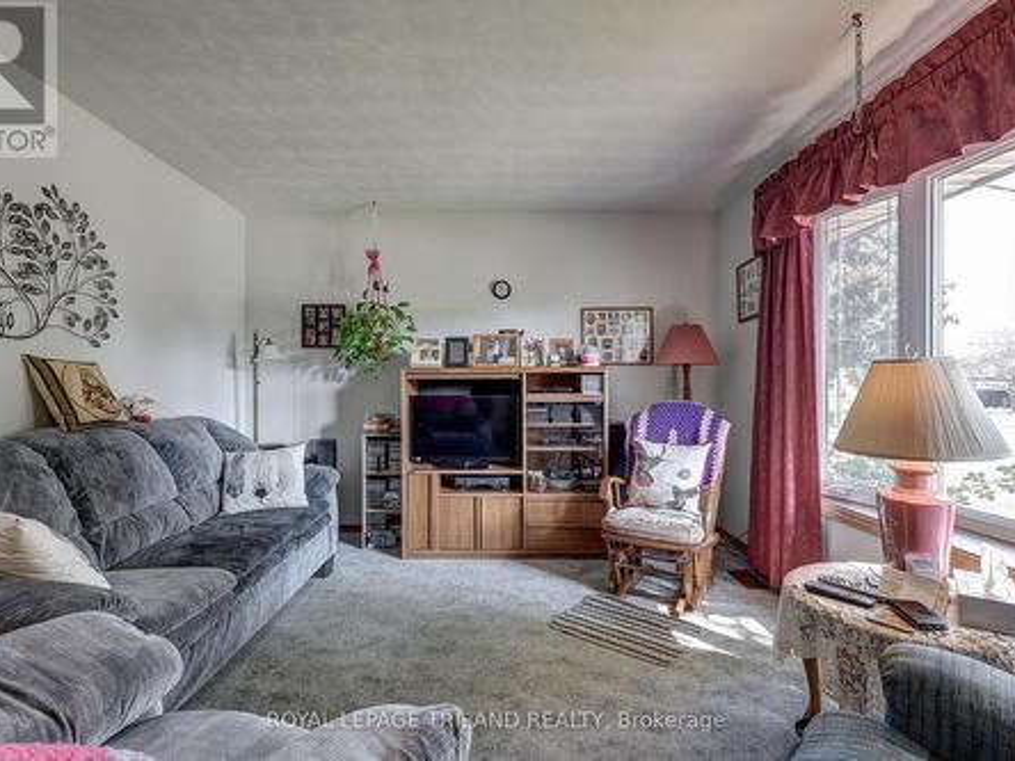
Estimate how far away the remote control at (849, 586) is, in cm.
172.8
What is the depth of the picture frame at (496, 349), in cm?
408.2
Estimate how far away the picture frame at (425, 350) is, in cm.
408.2
